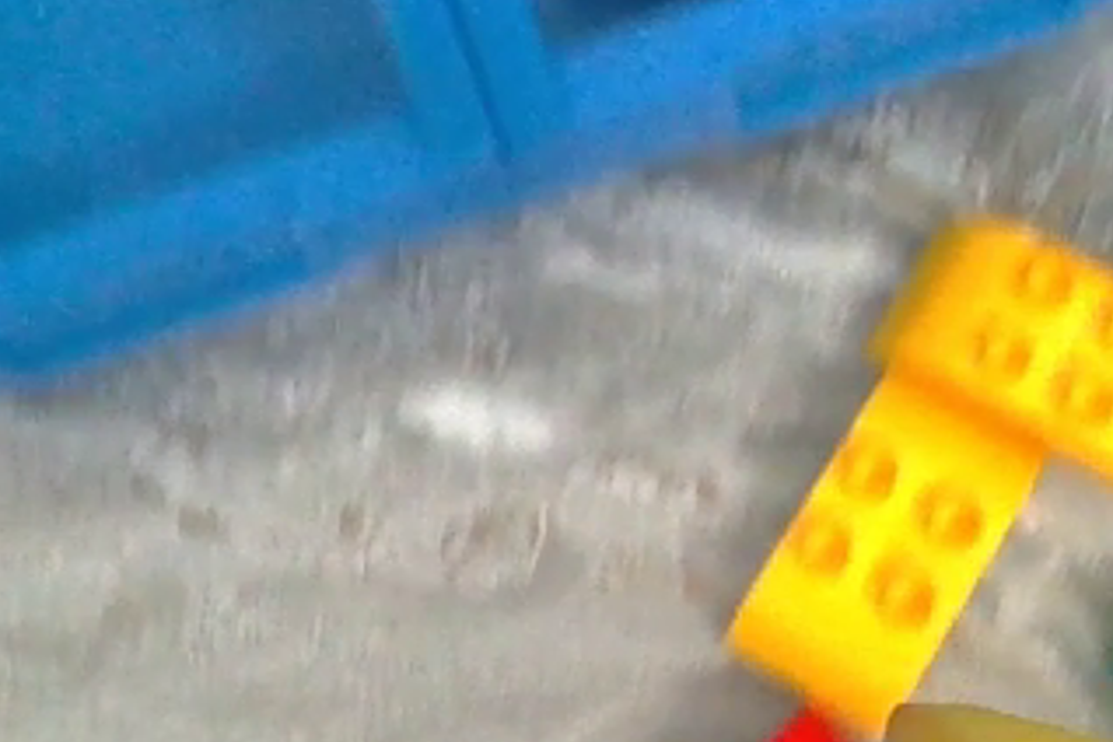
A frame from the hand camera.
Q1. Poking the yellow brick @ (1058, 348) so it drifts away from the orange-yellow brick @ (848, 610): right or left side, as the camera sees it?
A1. left

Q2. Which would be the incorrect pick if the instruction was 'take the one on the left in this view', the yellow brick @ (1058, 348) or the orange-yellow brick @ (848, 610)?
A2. the yellow brick

